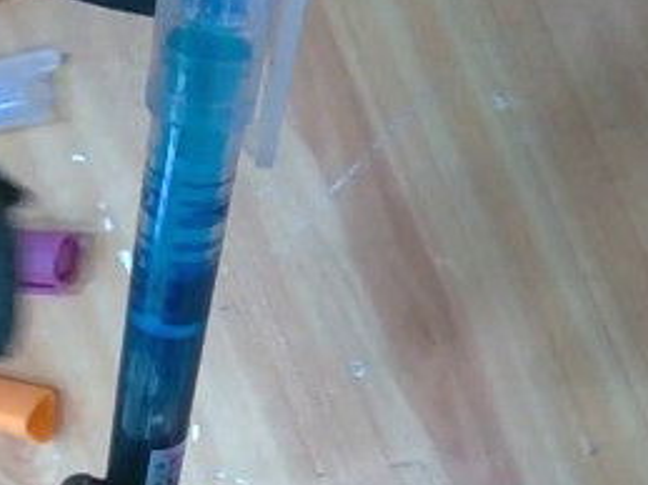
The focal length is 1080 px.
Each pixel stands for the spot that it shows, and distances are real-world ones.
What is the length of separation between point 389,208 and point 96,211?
0.215 feet

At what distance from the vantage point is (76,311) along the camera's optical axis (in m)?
0.236

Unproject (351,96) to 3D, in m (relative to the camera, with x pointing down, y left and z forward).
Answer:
(-0.027, -0.004, 0.211)

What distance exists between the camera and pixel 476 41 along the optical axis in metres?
0.202

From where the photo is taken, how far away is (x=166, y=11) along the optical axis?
4.18 inches

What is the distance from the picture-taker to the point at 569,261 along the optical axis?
0.199 metres

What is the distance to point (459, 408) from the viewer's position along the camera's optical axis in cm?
20.8

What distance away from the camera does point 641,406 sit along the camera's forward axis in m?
0.197

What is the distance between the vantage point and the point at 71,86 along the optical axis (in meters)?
0.231

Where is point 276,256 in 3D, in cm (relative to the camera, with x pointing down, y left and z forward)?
(0.3, 1.0, 21.9)

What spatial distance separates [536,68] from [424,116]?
0.070 ft

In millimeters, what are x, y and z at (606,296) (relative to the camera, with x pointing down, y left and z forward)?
(10, -49, 198)

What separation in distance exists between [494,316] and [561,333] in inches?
0.49

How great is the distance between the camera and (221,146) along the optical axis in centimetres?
11.0

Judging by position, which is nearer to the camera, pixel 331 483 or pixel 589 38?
pixel 589 38

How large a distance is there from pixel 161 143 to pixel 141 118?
0.119 meters

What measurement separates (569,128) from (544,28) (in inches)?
0.70

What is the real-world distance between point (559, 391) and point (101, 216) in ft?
0.333

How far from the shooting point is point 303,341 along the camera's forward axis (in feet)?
0.716
